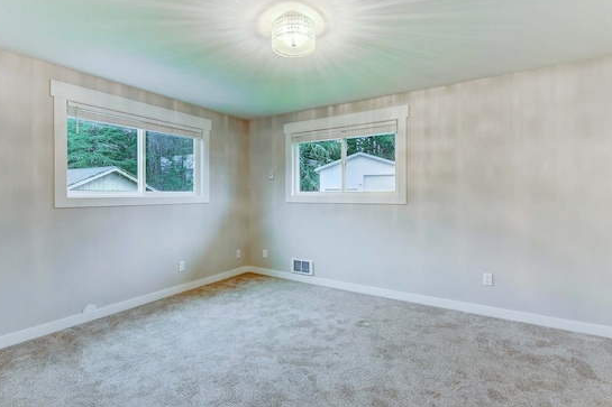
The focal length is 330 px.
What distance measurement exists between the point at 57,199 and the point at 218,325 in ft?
5.91

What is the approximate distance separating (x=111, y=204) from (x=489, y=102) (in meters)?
3.86

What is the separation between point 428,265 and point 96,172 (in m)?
3.55

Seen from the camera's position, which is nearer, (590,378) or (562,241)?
(590,378)

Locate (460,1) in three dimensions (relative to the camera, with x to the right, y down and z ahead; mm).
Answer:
(904, -1176, 1909)

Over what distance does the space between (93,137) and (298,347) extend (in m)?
2.78

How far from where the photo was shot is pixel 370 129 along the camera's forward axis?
3888 millimetres

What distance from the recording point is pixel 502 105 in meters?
3.10

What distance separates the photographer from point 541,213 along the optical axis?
2.92m

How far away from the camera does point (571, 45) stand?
246 centimetres

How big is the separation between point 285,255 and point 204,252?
110 centimetres

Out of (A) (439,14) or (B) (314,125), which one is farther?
(B) (314,125)

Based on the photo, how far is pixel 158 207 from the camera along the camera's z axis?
12.3 feet

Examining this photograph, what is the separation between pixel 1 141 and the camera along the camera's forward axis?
2.56m

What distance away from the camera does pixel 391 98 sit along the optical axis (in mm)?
3732

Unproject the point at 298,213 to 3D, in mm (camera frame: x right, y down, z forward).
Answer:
(-107, 144, 4487)

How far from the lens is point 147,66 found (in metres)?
2.88

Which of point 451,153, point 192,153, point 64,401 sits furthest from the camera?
point 192,153

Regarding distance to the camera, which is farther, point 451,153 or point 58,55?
point 451,153

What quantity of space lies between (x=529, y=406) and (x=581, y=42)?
8.29 ft

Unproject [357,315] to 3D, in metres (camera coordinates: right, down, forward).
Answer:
(0.51, 1.11, 3.19)

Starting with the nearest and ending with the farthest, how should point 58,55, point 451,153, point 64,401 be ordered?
point 64,401 < point 58,55 < point 451,153

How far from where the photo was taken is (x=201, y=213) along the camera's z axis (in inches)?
168
